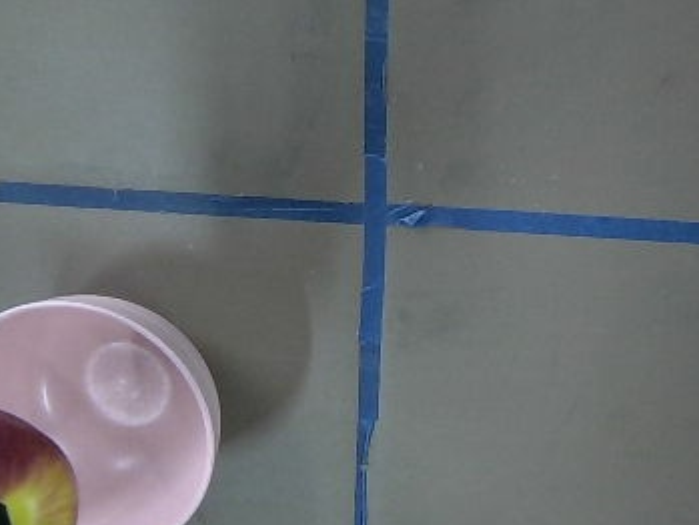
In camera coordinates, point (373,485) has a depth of 455 mm.
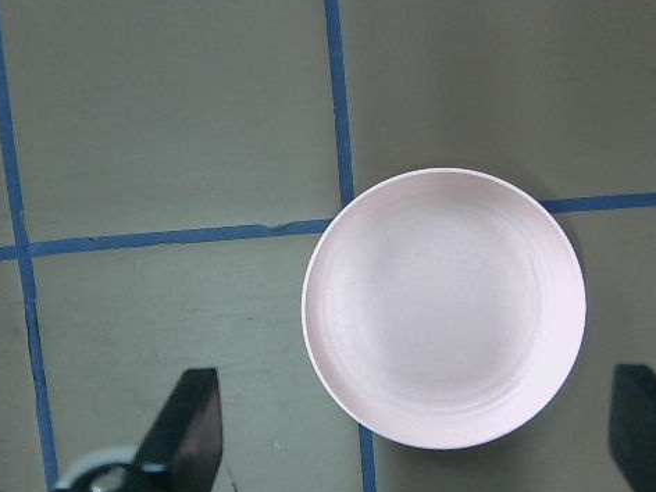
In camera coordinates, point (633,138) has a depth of 454 mm.
